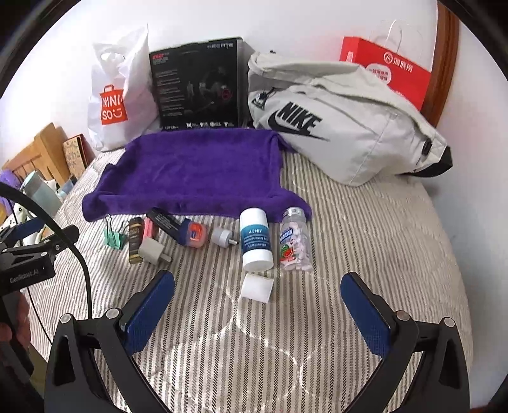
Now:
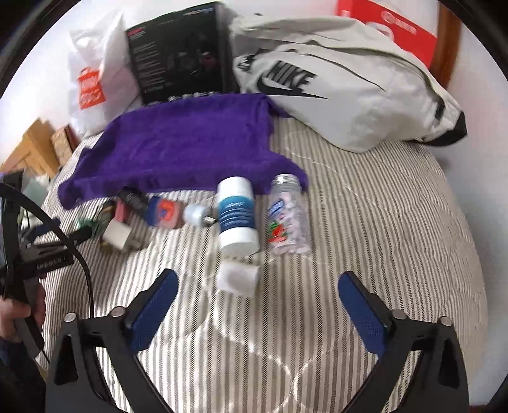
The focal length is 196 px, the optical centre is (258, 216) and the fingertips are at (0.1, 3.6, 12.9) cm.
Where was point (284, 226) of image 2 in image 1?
[293, 249]
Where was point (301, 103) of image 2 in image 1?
[307, 142]
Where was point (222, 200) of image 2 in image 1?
[244, 227]
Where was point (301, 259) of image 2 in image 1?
[305, 274]
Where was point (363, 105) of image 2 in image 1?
[360, 147]
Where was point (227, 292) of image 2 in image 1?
[247, 299]
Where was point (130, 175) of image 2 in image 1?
[156, 196]
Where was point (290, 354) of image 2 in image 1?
[297, 347]
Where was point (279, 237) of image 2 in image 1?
[289, 257]
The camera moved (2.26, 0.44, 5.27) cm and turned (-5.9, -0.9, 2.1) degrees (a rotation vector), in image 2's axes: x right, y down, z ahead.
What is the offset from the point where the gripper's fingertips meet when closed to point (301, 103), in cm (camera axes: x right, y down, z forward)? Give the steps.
Match in image 1: (307, 142)
Lens distortion: too large to triangulate
Depth ≈ 26.1 cm
Right of the camera ≈ 6.8 cm
Down from the camera ≈ -17.5 cm
Offset = (right, down, depth) − fingertips = (6.8, -17.5, 26.1) − (0.1, 3.6, 12.9) = (6.7, -21.1, 13.2) cm
If I closed now, would that point be between the fingertips? no
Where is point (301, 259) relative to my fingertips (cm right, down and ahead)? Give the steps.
Match in image 1: (305, 274)
Lens distortion: small
Without the rotation = (305, 274) rotated by (5.9, 0.9, -2.1) degrees = (309, 251)
Parallax in x = 309 − 301 = 8 px, too small to triangulate
Depth ≈ 18.6 cm
Right of the camera ≈ 4.2 cm
Down from the camera ≈ 4.2 cm
Offset = (right, down, depth) − fingertips = (4.2, 4.2, 18.6) − (0.1, 3.6, 12.9) = (4.1, 0.6, 5.7) cm
If I closed now, would that point be between the fingertips? no
